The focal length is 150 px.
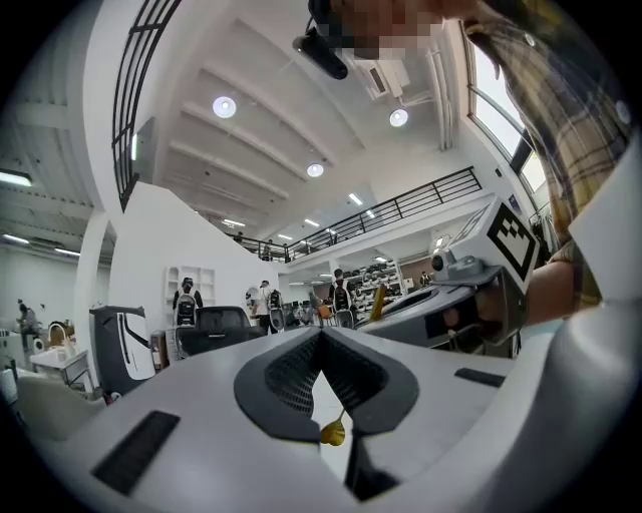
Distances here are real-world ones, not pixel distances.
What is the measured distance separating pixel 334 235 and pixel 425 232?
3187 millimetres

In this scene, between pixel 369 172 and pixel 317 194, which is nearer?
pixel 369 172

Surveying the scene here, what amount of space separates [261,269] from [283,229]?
3579mm

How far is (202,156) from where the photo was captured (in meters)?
3.72

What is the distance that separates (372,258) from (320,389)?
18.348 feet

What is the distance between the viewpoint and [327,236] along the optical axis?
5.85 meters

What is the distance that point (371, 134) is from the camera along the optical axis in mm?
4086

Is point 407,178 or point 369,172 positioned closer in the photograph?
point 407,178

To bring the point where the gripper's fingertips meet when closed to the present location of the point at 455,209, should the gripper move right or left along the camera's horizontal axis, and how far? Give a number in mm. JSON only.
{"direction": "right", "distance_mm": 3650}

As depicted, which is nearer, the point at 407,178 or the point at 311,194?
the point at 407,178

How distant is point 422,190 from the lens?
383.8 cm

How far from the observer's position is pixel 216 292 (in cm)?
275.3

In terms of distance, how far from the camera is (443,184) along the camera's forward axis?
11.281 feet

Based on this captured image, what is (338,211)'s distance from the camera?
6522 mm

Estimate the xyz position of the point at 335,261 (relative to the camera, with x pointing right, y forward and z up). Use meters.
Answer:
(0.531, 5.083, -0.203)

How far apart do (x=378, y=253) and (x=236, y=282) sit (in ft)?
15.72

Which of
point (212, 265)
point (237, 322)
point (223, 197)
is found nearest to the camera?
point (237, 322)

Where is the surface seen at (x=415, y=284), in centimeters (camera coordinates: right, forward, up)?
(491.6, 693.0, -149.4)

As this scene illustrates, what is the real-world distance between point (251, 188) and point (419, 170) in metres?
6.25

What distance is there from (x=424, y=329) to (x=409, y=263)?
27.381 feet

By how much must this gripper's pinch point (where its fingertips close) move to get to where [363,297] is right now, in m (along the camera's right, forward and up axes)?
(1.390, 4.524, -1.296)

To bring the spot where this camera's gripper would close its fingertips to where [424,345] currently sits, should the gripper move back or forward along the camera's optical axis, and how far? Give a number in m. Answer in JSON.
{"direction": "back", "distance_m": 0.024}

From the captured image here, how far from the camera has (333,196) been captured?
5.52 meters

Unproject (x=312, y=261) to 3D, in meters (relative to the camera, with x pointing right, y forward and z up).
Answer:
(-0.267, 5.436, -0.217)

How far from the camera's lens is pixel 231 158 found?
4330 mm

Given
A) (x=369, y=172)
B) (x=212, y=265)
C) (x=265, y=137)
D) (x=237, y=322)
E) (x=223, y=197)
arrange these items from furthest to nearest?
(x=223, y=197)
(x=369, y=172)
(x=265, y=137)
(x=212, y=265)
(x=237, y=322)

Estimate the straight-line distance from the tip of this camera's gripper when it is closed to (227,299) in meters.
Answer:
3.57
